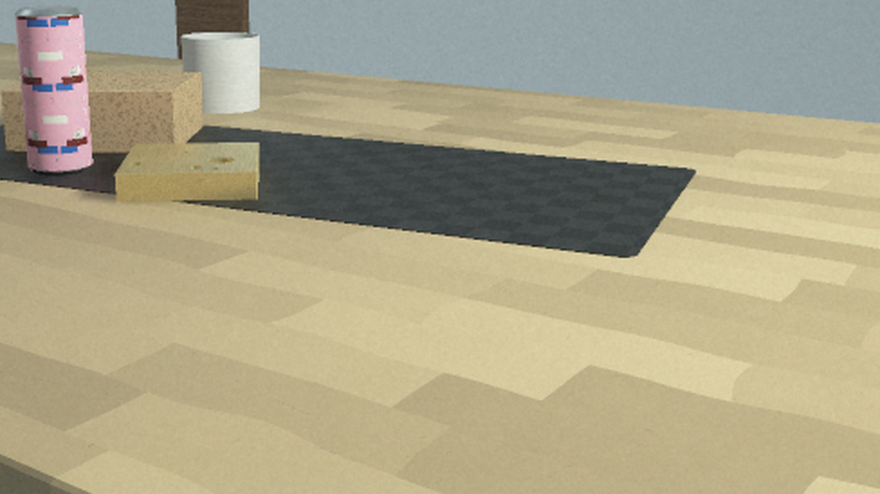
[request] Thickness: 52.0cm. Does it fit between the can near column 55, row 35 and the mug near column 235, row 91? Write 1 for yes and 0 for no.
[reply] 0
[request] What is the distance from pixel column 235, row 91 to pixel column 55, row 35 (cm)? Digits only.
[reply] 35.3
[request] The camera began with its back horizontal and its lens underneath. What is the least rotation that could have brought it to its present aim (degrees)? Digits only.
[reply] 73
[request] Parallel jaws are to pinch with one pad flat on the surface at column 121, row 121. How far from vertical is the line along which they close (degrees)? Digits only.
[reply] 90
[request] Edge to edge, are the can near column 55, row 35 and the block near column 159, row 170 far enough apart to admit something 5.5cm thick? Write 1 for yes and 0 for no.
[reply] 0
